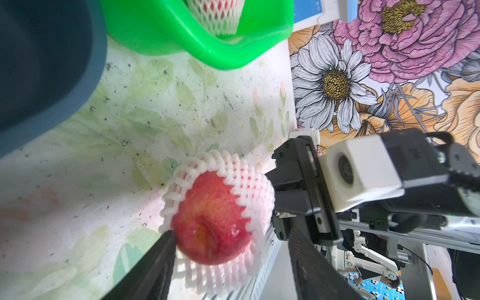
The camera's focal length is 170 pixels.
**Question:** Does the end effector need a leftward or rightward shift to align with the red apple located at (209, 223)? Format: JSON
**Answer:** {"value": "left"}

